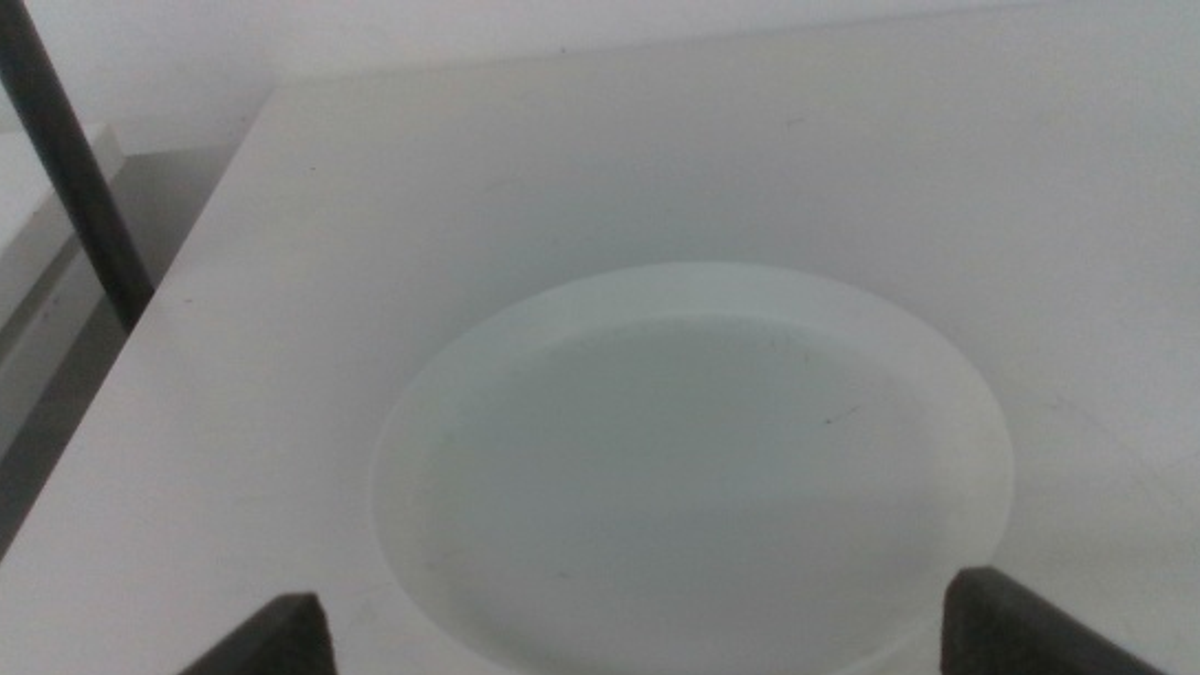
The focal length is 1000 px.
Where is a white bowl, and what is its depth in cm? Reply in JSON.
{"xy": [693, 475], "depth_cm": 30.8}
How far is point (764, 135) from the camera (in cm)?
49.5
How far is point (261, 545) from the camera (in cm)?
30.5
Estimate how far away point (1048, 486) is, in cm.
29.1
